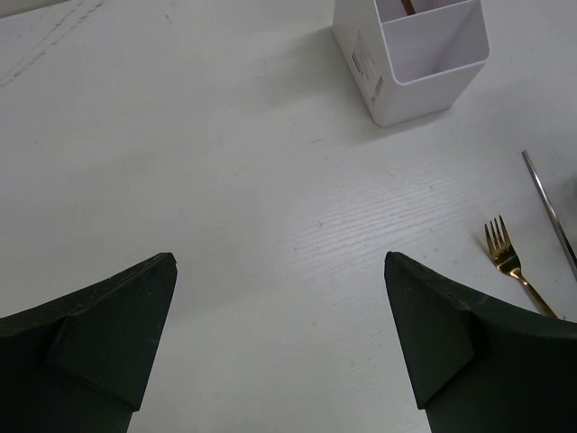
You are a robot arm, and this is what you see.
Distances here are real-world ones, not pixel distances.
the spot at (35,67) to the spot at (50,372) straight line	17.1 inches
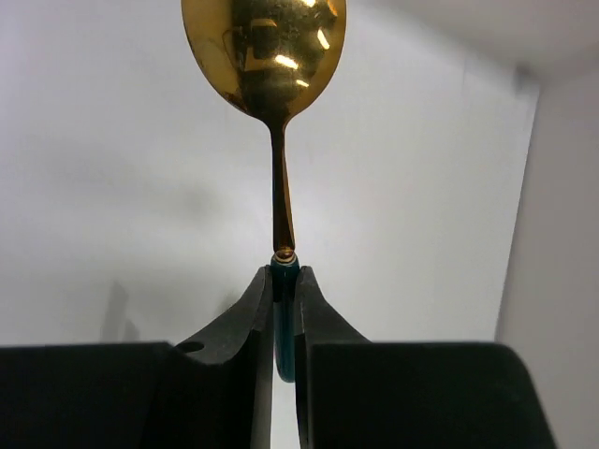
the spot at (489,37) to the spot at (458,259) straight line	9.6 inches
